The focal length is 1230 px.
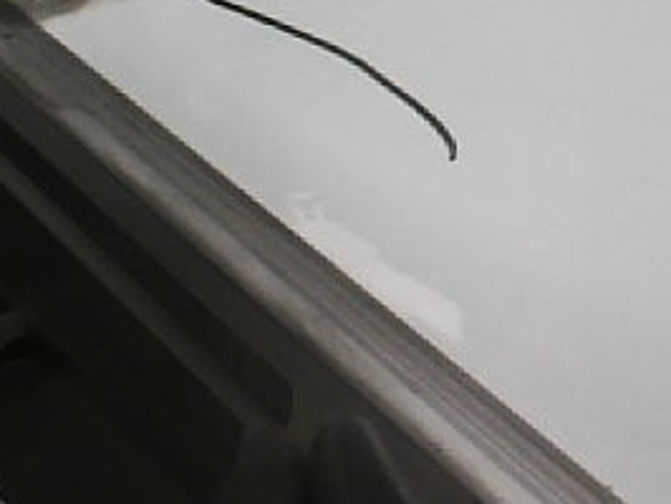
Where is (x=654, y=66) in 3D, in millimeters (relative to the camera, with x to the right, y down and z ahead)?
(72, -42, 278)

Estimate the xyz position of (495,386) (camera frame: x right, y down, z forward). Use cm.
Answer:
(3.5, 2.9, 27.3)

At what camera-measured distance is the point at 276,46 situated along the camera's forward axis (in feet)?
1.104

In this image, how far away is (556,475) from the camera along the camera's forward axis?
0.860 feet

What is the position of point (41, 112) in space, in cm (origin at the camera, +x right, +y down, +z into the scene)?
(-8.9, -4.2, 37.0)

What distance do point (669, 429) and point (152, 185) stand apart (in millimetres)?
153

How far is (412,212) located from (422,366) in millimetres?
39

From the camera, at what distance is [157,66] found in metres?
0.356

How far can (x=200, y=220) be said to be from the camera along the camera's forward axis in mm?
324

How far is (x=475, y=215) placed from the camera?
0.950 feet

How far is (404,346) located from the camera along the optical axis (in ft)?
0.941

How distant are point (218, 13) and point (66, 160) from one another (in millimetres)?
65

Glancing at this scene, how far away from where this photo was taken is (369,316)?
0.962 feet

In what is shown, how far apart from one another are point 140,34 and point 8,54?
0.160ft

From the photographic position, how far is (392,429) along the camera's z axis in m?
0.283

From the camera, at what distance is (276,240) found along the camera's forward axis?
31.4 centimetres
